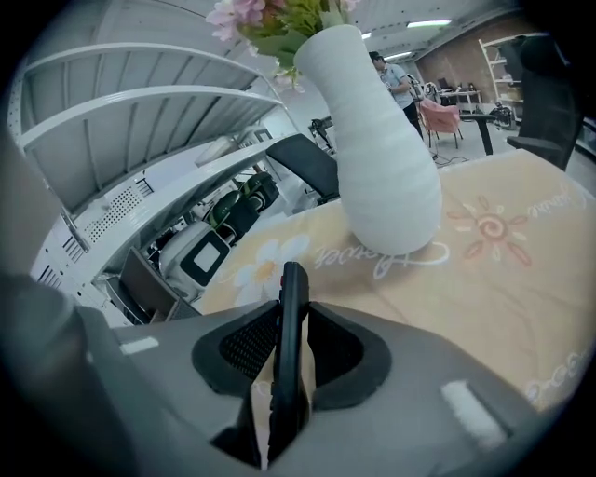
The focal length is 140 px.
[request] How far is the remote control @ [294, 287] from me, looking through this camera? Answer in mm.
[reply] approx. 101 mm
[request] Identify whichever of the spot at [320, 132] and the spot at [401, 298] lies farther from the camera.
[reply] the spot at [320, 132]
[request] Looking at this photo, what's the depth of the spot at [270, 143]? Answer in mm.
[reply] approx. 821 mm
